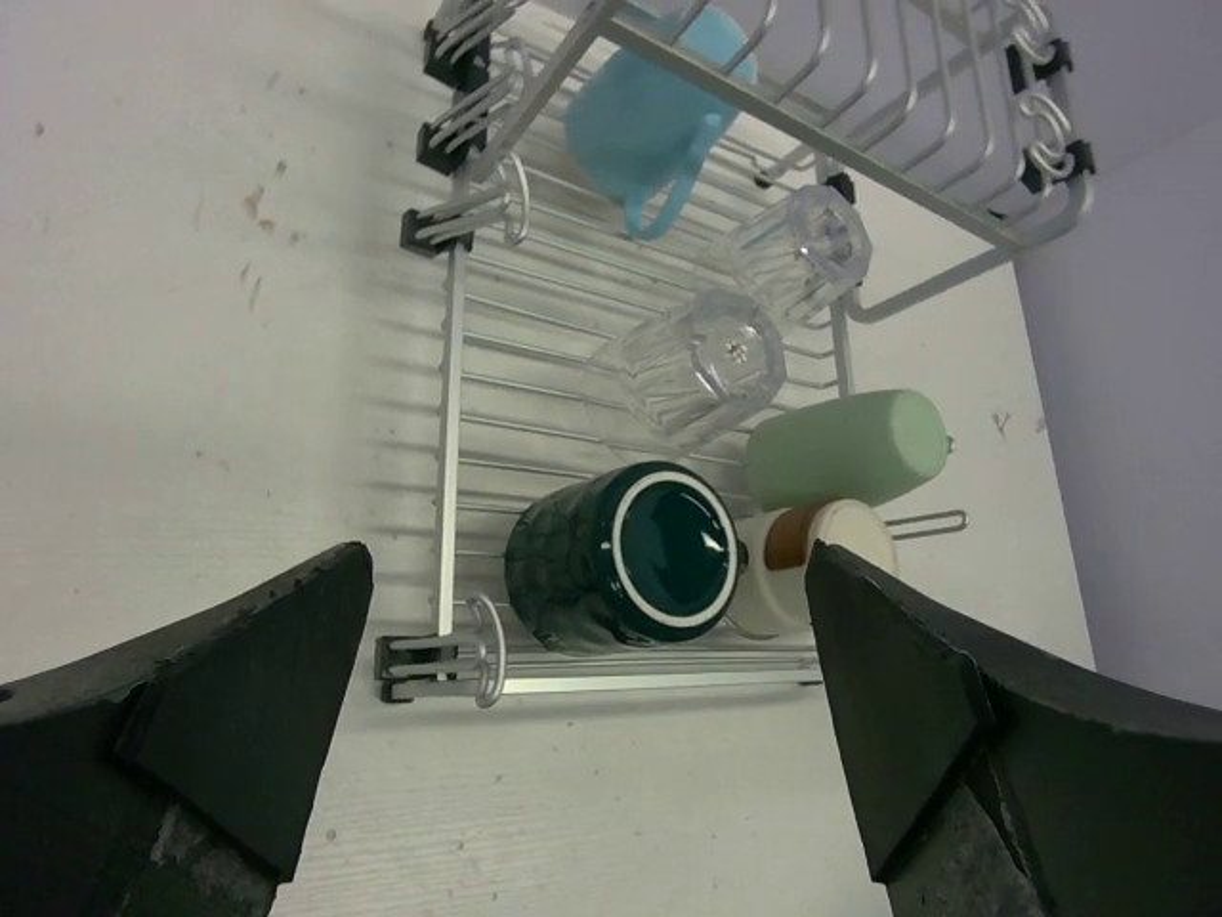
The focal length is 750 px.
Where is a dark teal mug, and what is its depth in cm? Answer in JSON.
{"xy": [625, 558], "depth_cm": 31.4}
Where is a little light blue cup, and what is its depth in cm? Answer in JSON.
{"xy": [642, 128], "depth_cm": 42.6}
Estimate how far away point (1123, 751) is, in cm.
6.3
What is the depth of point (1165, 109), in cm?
72.3
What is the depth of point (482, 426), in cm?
43.9
